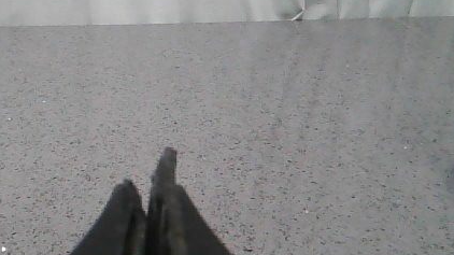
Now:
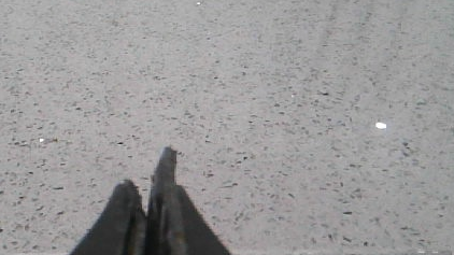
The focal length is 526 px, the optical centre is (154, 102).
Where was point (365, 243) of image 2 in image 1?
out of view
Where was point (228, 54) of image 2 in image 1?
hidden
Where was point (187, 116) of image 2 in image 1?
out of view
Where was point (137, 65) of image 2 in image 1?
hidden
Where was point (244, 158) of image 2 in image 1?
out of view
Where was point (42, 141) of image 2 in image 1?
out of view
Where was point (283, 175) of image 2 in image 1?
out of view
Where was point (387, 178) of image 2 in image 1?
out of view
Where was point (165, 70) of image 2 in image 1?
hidden
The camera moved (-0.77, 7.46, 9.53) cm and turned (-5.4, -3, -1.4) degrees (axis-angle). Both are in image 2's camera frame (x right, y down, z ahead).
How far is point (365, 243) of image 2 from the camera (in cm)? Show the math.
In image 1: out of view, so can't triangulate
Depth by eye ≈ 18.9 cm
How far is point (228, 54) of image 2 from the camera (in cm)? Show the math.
In image 1: hidden, so can't triangulate
Depth by eye ≈ 32.2 cm
